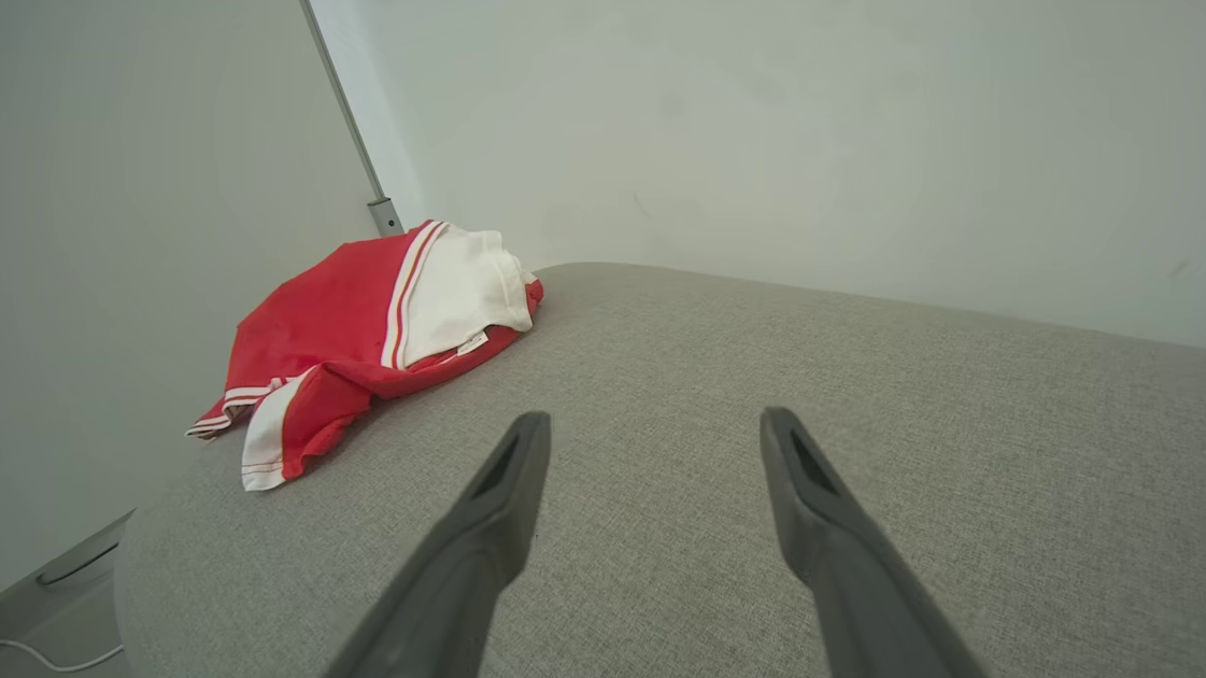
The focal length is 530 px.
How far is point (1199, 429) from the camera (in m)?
0.227
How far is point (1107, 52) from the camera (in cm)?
36.6
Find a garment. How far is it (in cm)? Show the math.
Location: (417, 299)
Endpoints: (198, 435), (503, 248)
Apparent size = sqrt((503 - 198)^2 + (435 - 248)^2) = 358 px
Actual size: about 28.5 cm
Depth = focal length * actual size / apparent size = 530 * 28.5 / 358 = 42.2 cm
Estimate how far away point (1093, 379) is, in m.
0.271
